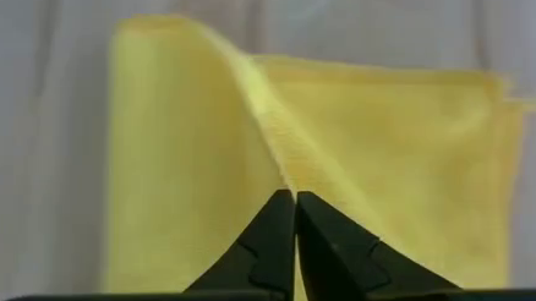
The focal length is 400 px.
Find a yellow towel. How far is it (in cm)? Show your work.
Position in the image: (236, 124)
Opposite edges: (110, 152), (515, 168)
Size in the image = √((515 - 110)² + (168 - 152)²) = 405 px
Real size ≈ 17.2 cm
Depth = focal length × real size / size in the image = 400 × 17.2 / 405 = 17.0 cm
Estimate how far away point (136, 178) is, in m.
0.157
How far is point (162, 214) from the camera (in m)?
0.155
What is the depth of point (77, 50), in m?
0.165
